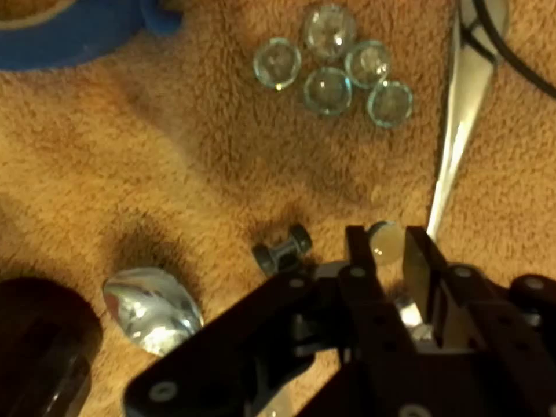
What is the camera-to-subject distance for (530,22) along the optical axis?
6.37 inches

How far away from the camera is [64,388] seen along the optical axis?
0.168 m

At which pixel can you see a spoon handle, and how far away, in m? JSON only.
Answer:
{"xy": [461, 110], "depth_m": 0.172}

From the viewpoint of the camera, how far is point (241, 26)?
163 mm

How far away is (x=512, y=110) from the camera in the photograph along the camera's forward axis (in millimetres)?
175

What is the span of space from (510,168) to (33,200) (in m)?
0.208

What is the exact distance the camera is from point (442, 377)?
85 mm

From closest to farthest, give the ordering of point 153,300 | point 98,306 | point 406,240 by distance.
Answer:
point 406,240 → point 153,300 → point 98,306

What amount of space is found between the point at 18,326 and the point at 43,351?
0.046 feet

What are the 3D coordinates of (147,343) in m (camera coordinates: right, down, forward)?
(-0.060, 0.063, 0.202)

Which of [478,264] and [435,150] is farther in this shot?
[478,264]

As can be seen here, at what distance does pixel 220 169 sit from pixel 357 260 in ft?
0.237

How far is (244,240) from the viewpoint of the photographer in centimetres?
19.2

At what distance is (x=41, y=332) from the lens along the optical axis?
0.569 feet

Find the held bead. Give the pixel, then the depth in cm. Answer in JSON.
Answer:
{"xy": [388, 244], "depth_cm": 19.3}

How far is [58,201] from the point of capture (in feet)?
0.616

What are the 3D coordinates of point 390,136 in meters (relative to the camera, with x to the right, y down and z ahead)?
(0.048, -0.031, 0.180)

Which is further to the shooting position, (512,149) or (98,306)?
(98,306)

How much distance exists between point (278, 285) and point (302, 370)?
0.026 meters
